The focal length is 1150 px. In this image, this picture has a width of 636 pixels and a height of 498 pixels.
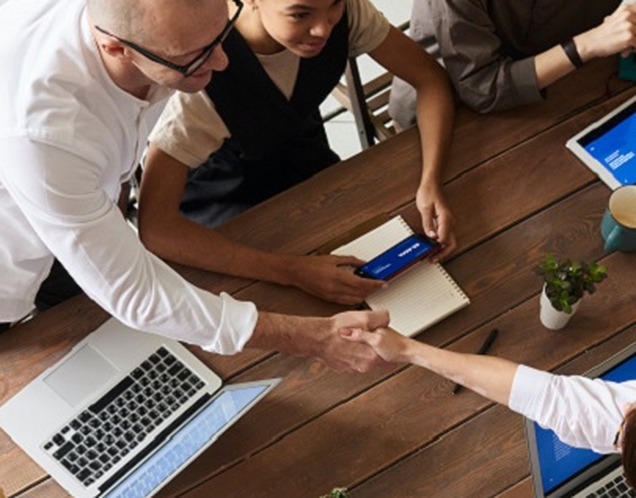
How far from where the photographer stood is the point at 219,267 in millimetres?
2394

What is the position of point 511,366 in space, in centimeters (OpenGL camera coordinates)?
(37, -22, -218)

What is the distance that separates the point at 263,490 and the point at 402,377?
1.19 feet

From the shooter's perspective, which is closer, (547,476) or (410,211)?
(547,476)

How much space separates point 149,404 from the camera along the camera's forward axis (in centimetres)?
224

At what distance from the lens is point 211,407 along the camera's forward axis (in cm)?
224

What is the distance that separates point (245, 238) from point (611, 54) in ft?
3.01

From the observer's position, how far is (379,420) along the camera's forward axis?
2252 millimetres

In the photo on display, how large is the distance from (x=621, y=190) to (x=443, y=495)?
0.77m

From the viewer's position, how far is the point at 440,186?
2531mm

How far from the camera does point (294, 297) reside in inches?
94.6

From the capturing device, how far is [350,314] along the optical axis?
88.7 inches

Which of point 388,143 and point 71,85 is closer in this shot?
point 71,85

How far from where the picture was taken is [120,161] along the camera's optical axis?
2.26 metres

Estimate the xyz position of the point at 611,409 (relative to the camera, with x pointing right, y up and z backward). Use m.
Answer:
(0.52, -0.28, -2.02)

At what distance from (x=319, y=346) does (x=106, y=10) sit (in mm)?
738

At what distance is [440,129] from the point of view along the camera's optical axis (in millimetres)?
2571

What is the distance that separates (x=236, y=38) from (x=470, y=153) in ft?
1.93

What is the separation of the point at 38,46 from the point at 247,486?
0.89 meters

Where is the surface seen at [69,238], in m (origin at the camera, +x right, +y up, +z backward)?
(-0.44, 0.02, -2.06)

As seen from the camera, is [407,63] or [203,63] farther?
[407,63]
